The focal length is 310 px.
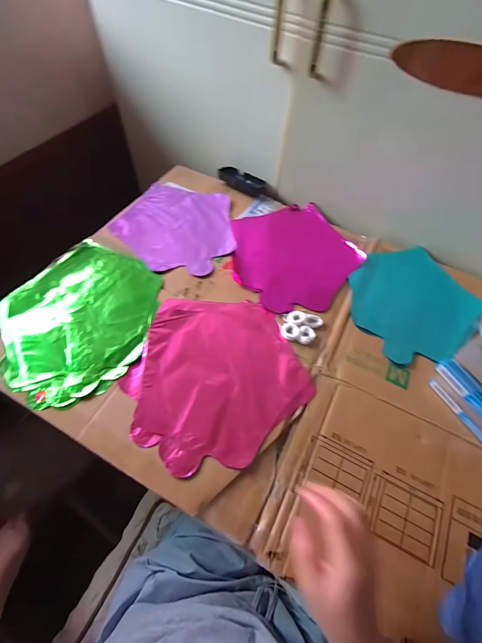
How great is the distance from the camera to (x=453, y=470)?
0.416m

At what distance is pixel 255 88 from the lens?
604mm

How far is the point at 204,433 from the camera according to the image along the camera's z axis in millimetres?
412

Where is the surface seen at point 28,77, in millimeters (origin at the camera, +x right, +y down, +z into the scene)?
(-614, -705, 902)

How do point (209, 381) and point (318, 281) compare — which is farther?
point (318, 281)

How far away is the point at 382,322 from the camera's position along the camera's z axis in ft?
1.715

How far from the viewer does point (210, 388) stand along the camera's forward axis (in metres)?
0.443

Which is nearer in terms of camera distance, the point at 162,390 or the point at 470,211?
the point at 162,390

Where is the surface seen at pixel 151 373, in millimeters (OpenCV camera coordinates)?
(-129, 75, 451)

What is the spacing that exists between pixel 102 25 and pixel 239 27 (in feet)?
1.100

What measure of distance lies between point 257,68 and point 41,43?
71.8cm

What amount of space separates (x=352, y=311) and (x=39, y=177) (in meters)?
0.870

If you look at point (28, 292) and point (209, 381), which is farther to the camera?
point (28, 292)

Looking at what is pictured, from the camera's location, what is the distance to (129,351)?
1.528 feet

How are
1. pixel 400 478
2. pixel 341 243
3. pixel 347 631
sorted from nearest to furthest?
1. pixel 347 631
2. pixel 400 478
3. pixel 341 243

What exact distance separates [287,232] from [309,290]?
0.485 feet

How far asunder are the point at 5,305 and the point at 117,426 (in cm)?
29.3

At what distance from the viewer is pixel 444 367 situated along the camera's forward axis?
46.3cm

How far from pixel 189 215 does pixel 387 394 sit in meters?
0.491

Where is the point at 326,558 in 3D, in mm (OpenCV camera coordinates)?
(73, 203, 268)

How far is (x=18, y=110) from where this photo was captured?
944 mm

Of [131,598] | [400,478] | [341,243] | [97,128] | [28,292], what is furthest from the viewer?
[97,128]

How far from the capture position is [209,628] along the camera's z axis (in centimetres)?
38.1
